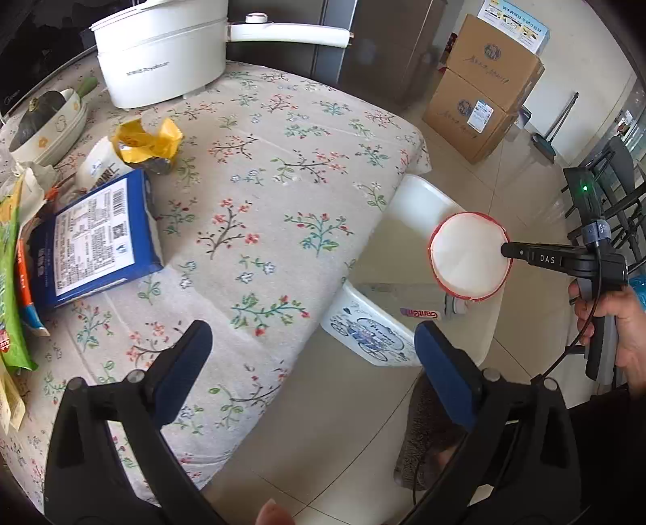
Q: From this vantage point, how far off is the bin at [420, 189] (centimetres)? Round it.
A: 35 cm.
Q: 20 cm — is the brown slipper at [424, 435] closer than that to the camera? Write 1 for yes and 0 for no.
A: 0
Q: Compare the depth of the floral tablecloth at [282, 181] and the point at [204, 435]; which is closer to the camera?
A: The point at [204, 435].
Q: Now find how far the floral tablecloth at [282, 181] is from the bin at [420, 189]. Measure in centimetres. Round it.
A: 23 cm.
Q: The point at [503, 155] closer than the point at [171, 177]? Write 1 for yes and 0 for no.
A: 0
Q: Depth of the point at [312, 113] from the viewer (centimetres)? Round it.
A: 29 cm.
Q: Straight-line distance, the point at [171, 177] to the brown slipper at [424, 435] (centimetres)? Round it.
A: 55 cm.
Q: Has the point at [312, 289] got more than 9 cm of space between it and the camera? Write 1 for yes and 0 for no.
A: 1
